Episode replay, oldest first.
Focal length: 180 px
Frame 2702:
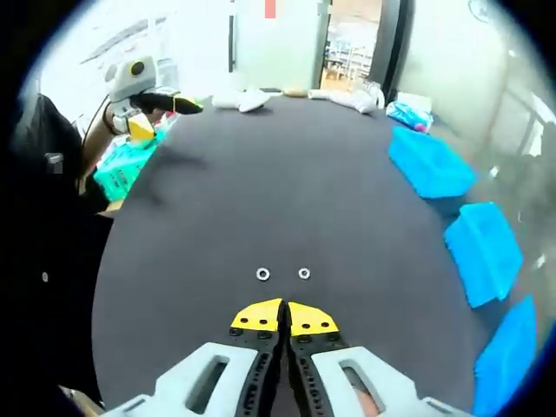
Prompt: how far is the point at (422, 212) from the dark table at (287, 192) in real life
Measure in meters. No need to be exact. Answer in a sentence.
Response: Taking depth into account, the dark table at (287, 192) and the point at (422, 212) are 0.18 m apart.

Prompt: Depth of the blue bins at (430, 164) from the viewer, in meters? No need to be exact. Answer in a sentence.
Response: The distance between the lens and the blue bins at (430, 164) is 0.18 m.

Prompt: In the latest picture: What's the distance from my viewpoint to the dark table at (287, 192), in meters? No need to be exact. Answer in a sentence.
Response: Looking through the camera, the dark table at (287, 192) is about 0.20 m away.

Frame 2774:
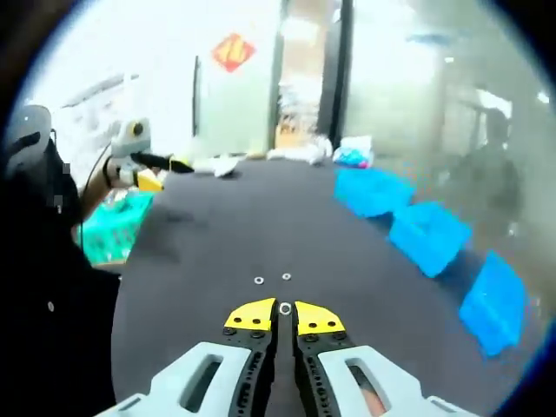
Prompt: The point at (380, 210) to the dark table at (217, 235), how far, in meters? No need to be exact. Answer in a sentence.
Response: The vector from the point at (380, 210) to the dark table at (217, 235) has a length of 0.30 m.

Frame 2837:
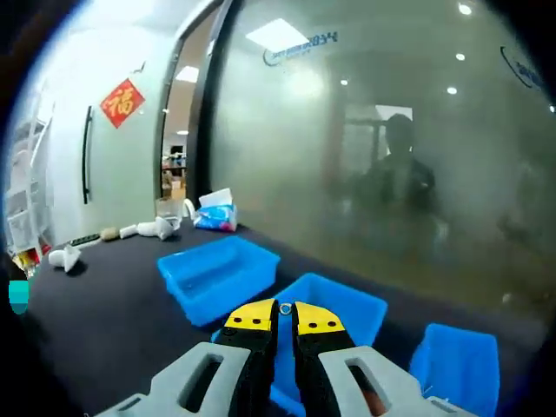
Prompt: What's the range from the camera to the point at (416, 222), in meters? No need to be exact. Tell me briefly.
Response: The depth of the point at (416, 222) is 0.26 m.

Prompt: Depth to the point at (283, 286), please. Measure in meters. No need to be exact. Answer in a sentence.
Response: The picture puts the point at (283, 286) at a depth of 0.30 m.

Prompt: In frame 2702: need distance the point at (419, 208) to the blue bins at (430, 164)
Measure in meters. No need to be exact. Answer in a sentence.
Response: A straight line from the point at (419, 208) to the blue bins at (430, 164) would be 0.06 m long.

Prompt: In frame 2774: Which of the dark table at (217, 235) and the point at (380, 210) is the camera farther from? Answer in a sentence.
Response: Given the dark table at (217, 235) and the point at (380, 210), the farther one from the lens is the point at (380, 210).

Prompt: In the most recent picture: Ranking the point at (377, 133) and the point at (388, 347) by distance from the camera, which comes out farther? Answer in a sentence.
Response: For the point at (377, 133) versus the point at (388, 347), the deeper object is the point at (377, 133).

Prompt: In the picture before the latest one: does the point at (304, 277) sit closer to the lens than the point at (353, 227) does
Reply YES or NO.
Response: YES

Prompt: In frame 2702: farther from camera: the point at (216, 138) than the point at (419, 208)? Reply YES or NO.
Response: YES

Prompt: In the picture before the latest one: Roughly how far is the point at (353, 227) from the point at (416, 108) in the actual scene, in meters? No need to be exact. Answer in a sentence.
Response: The vector from the point at (353, 227) to the point at (416, 108) has a length of 0.46 m.

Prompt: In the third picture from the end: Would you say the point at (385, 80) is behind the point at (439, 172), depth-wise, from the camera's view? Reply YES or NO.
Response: YES

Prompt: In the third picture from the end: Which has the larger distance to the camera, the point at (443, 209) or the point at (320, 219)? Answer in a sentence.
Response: Between the point at (443, 209) and the point at (320, 219), the greater distance from the camera belongs to the point at (443, 209).

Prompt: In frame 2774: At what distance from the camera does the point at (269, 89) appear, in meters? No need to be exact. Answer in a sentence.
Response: The point at (269, 89) appears at a camera distance of 1.39 m.

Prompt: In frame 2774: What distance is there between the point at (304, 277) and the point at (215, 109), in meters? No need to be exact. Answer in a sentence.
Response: Taking depth into account, the point at (304, 277) and the point at (215, 109) are 1.68 m apart.

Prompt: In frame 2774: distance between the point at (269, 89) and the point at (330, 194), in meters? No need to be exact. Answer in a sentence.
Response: The point at (330, 194) lies at a distance from the point at (269, 89) of about 1.48 m.

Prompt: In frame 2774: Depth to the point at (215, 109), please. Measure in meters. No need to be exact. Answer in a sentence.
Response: Along the camera's viewing axis, the point at (215, 109) is 1.37 m out.

